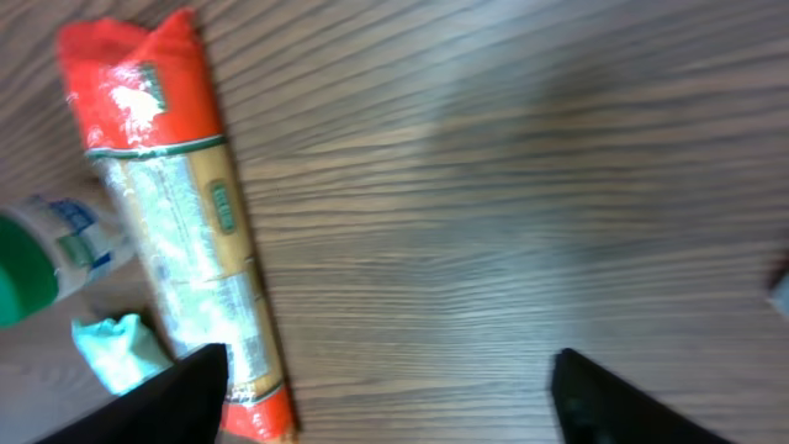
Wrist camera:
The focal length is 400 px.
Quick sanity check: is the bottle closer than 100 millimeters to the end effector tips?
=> No
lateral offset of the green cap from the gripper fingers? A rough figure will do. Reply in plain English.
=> Looks like 204 millimeters to the left.
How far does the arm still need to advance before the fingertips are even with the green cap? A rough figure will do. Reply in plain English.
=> 115 millimeters forward.
